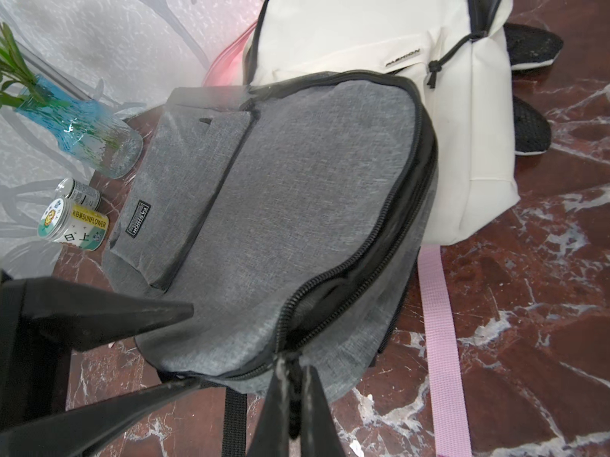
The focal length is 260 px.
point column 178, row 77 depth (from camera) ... 60.5 centimeters.
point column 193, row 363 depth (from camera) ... 13.8 centimeters.
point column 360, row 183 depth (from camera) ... 16.2 centimeters.
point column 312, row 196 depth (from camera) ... 17.8 centimeters.
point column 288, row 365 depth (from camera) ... 9.1 centimeters.
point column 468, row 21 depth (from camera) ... 27.3 centimeters.
